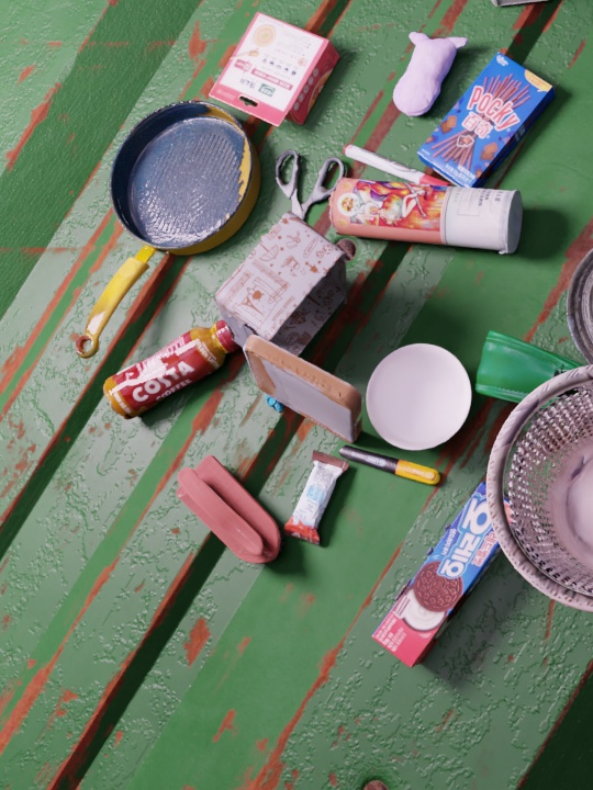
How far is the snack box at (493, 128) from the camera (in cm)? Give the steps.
Edge pixels: (528, 70), (441, 177)
True size across the view ≈ 16.3 cm
Size in pixels = √((528 - 441)² + (177 - 70)²) = 138 px
Focal length ≈ 1010 px
Depth = focal length · true size / size in pixels = 1010 · 16.3 / 138 = 119.3 cm
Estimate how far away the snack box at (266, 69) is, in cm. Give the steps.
Edge pixels: (301, 28), (253, 116)
True size across the view ≈ 12.6 cm
Size in pixels = √((301 - 253)² + (116 - 28)²) = 100 px
Depth = focal length · true size / size in pixels = 1010 · 12.6 / 100 = 127.3 cm
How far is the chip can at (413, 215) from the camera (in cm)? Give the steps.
Edge pixels: (329, 208), (522, 223)
True size across the view ≈ 22.4 cm
Size in pixels = √((522 - 329)² + (223 - 208)²) = 194 px
Depth = focal length · true size / size in pixels = 1010 · 22.4 / 194 = 116.6 cm
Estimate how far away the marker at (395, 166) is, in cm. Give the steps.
Edge pixels: (344, 146), (446, 186)
True size across the view ≈ 13.2 cm
Size in pixels = √((446 - 344)² + (186 - 146)²) = 110 px
Depth = focal length · true size / size in pixels = 1010 · 13.2 / 110 = 121.2 cm
